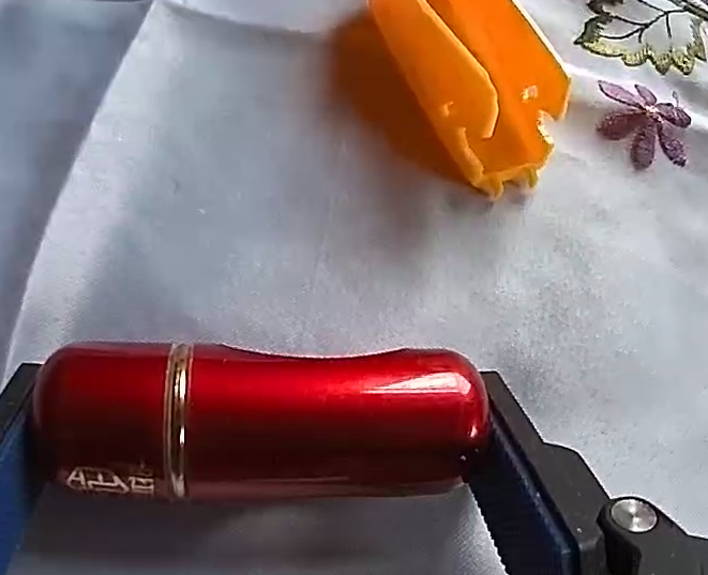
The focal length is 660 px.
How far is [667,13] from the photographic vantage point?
176mm

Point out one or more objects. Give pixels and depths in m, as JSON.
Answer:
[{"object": "glossy red tube", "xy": [264, 436], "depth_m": 0.094}]

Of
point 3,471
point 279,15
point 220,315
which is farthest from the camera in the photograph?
point 279,15

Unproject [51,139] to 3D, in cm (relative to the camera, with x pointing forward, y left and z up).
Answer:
(12.9, 6.5, 3.1)

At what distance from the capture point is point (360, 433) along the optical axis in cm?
9.6

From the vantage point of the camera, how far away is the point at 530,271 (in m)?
0.14

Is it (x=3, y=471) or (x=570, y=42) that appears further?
(x=570, y=42)

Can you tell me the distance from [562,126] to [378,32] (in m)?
0.05

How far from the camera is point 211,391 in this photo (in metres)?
0.09

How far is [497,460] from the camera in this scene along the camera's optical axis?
98 millimetres

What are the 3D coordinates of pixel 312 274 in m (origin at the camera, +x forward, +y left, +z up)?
(0.128, 0.008, 0.002)

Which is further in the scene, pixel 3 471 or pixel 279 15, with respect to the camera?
pixel 279 15

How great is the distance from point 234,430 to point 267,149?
6.7cm

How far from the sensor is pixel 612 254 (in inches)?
5.55

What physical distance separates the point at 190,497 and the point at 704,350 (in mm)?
112

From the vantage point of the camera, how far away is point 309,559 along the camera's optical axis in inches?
4.21

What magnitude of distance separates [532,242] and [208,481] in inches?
3.31

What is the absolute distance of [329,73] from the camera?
148 millimetres
